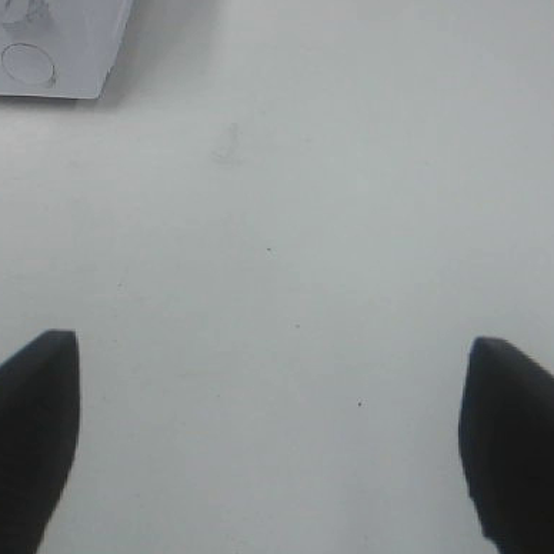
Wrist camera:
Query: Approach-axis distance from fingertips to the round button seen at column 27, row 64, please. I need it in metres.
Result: 0.394
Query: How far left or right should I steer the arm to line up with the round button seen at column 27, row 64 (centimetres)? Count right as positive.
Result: -16.3
